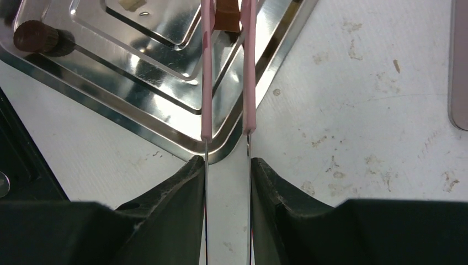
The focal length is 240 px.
Relative to my gripper, is the chocolate at <36, 36> on the left or the right?
The chocolate at <36, 36>? left.
Give the straight-line distance between the silver tray at <129, 73> and the tool tip.
The fingertips are 14.3cm from the silver tray at <129, 73>.
Tell me the along-axis distance from the gripper's tips to the chocolate at <36, 36>.
It's 11.6cm.
